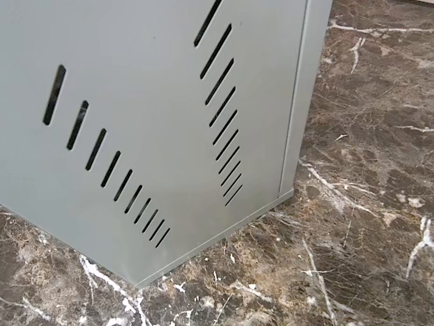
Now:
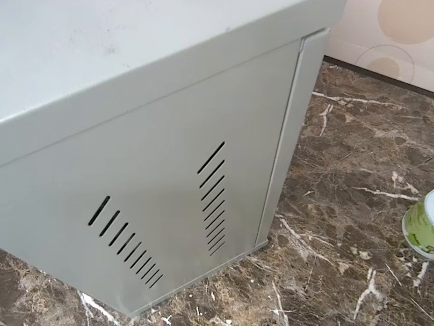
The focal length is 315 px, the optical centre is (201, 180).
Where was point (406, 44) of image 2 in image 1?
out of view
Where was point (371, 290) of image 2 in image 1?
[426, 243]
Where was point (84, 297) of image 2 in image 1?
[87, 266]
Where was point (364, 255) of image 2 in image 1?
[414, 202]
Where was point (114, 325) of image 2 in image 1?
[121, 295]
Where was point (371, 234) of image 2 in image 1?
[422, 178]
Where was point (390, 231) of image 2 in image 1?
out of view
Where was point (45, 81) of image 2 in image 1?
out of view
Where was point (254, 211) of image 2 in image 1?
[276, 140]
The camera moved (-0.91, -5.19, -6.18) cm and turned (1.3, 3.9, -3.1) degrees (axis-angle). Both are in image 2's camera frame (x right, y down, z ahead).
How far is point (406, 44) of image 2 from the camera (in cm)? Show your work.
Match in image 1: out of view, so can't triangulate
Depth ≈ 55.3 cm
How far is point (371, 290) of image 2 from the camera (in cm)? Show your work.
Match in image 1: (426, 243)
Lens distortion: small, but non-square pixels can throw off triangulation
Depth ≈ 41.1 cm
